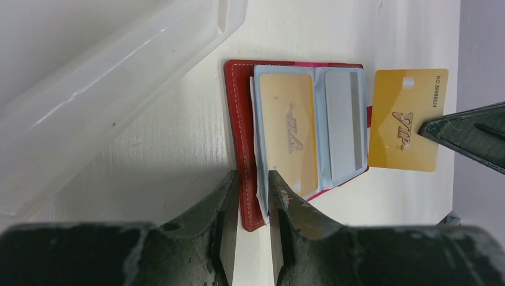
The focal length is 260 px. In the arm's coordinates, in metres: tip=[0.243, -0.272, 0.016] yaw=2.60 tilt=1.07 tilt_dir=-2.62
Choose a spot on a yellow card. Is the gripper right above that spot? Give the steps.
Yellow card: at (409, 95)
Going straight down, the gripper lands at: (250, 175)
Offset right in the picture ~ 0.138 m
Offset up in the picture ~ 0.057 m
Picture right, in the arm's axes = (cos(yaw), sin(yaw)) = (cos(2.60), sin(2.60)) = (-0.857, 0.516)
Picture up, in the arm's axes = (-sin(yaw), cos(yaw)) = (-0.516, -0.857)
Move = offset right * picture right + offset up * picture up = 0.138 * (-0.857, 0.516) + 0.057 * (-0.516, -0.857) = (-0.148, 0.022) m
Target = tip + move = (0.243, -0.272) + (-0.148, 0.022) = (0.095, -0.250) m
Length of the move = sqrt((-0.148)**2 + 0.022**2) = 0.150 m
Lined up (within 0.02 m)? 0.150 >= 0.02, so no
